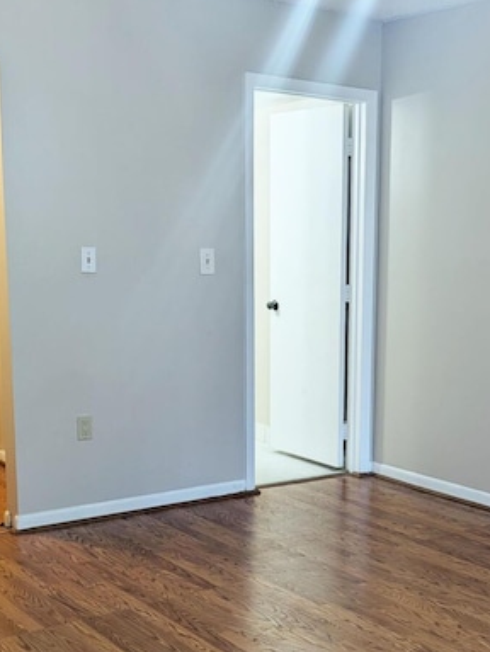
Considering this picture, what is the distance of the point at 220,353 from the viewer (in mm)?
4801

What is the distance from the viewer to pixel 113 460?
4.53 m

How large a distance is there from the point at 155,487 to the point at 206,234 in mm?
1238

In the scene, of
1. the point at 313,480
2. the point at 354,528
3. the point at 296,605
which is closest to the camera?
the point at 296,605

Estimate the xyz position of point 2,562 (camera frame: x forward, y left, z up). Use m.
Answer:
(3.89, 0.96, -0.95)

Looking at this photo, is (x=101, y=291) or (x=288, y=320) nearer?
(x=101, y=291)

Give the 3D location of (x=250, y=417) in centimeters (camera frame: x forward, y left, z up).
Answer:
(492, -3, -47)

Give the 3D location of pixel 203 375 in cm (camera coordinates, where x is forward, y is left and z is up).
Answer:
(476, 20, -25)

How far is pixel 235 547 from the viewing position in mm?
4038

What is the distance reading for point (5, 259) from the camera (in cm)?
420

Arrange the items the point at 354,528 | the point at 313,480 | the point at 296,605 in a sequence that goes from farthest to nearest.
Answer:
the point at 313,480, the point at 354,528, the point at 296,605

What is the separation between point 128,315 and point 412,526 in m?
1.62

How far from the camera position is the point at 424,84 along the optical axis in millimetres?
4946

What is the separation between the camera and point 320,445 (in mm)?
5562

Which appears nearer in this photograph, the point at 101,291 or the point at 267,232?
the point at 101,291

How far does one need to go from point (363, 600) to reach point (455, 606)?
33cm

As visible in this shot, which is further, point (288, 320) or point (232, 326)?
point (288, 320)

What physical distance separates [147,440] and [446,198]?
1.89 meters

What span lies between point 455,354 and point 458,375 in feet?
0.34

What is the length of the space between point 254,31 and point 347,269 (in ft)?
4.28

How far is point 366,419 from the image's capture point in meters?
5.34

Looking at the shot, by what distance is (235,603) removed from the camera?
3.39 m

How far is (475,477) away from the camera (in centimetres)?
468
